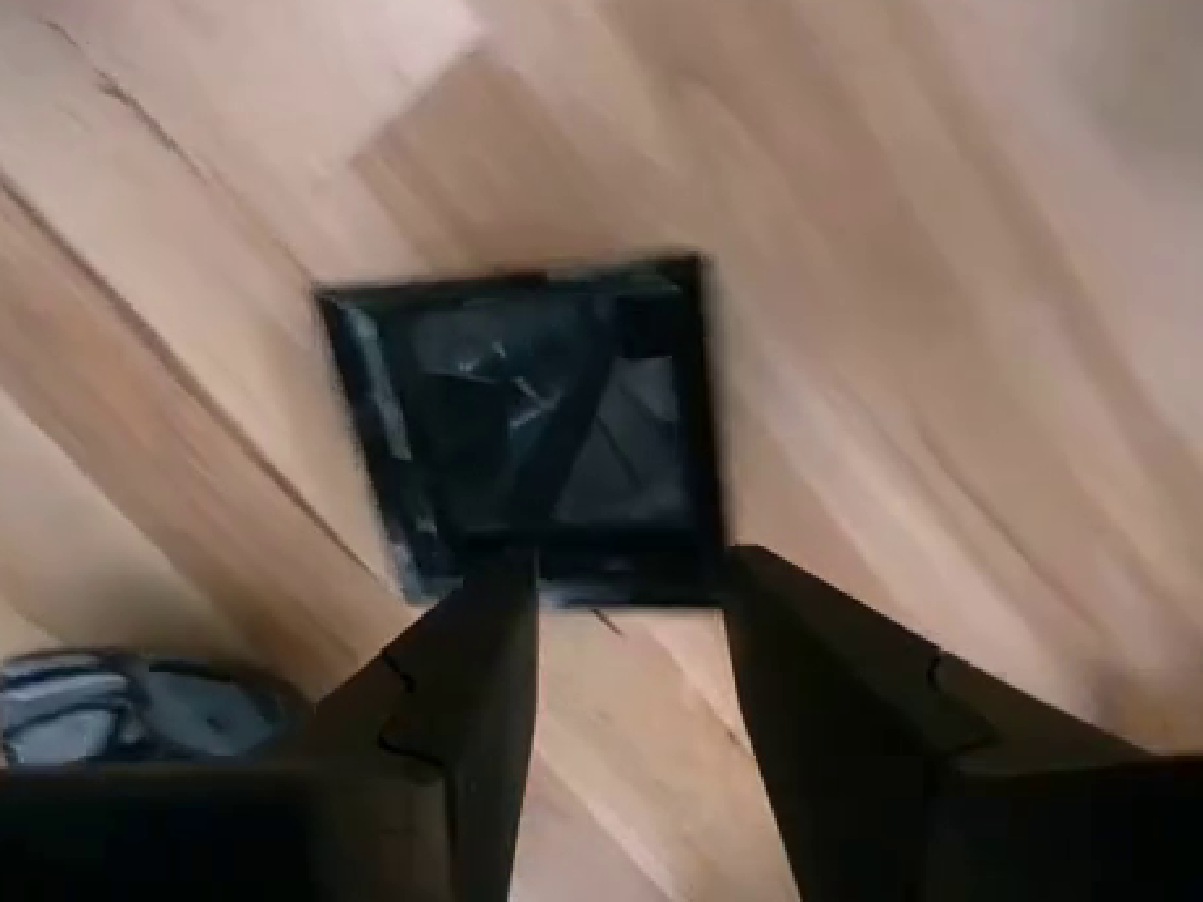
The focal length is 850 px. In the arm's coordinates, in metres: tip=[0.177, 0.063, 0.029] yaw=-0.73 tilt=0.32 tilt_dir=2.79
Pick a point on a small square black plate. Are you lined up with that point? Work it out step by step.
Small square black plate: at (526, 375)
Spot straight below the gripper: (698, 429)
Offset right in the image ≈ -0.031 m
Offset up in the image ≈ 0.007 m
Image right, in the arm's axes = (cos(yaw), sin(yaw)) = (cos(-0.73), sin(-0.73)) = (0.745, -0.667)
Image up, in the arm's axes = (-sin(yaw), cos(yaw)) = (0.667, 0.745)
Move = offset right * image right + offset up * image up = -0.031 * (0.745, -0.667) + 0.007 * (0.667, 0.745) = (-0.018, 0.026) m
Target = tip + move = (0.177, 0.063) + (-0.018, 0.026) = (0.159, 0.089) m
Length of the move = sqrt((-0.018)^2 + 0.026^2) = 0.032 m
Lined up (within 0.02 m)? 0.032 >= 0.02, so no
